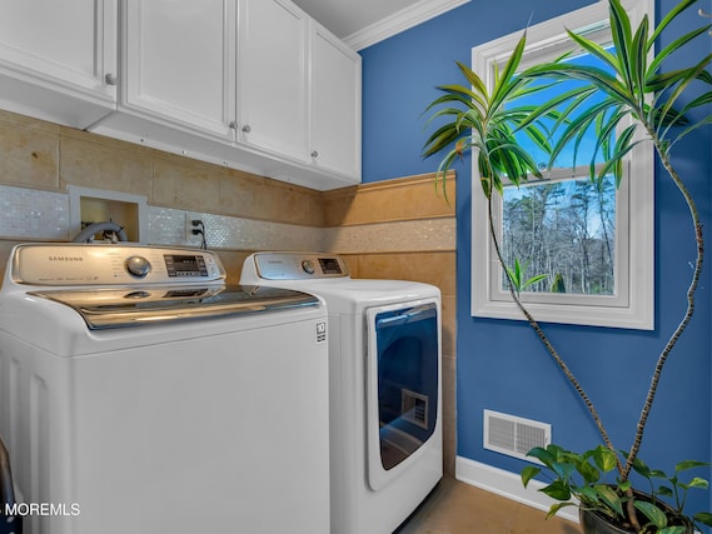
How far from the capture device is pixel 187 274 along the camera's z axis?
4.87 feet

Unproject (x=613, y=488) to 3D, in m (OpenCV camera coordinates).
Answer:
(0.96, 0.82, 1.35)

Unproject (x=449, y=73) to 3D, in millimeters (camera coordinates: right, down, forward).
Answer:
(531, -1098, 2051)

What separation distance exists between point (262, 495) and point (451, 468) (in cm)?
134

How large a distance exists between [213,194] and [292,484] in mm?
1434

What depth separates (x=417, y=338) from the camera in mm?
1716

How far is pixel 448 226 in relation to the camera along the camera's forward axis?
205 centimetres

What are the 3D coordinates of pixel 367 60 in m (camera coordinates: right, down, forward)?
(0.07, -1.35, 2.37)

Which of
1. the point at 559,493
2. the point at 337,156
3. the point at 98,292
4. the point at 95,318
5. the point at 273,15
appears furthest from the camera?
the point at 337,156

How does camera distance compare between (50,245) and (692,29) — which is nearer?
(50,245)

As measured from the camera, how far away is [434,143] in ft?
6.63

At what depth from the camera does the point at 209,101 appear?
150 cm

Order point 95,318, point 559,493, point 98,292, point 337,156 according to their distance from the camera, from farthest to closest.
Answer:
point 337,156, point 559,493, point 98,292, point 95,318

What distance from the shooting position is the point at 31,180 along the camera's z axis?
134 centimetres

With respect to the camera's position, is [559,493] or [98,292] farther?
[559,493]

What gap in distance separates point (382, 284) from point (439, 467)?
3.30ft

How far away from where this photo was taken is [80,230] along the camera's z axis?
1457mm

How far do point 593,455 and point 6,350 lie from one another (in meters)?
1.93

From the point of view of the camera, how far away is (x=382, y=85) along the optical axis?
7.55 feet

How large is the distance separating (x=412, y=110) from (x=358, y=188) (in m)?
0.57

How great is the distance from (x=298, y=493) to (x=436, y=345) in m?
0.97

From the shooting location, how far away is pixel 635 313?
1540 millimetres
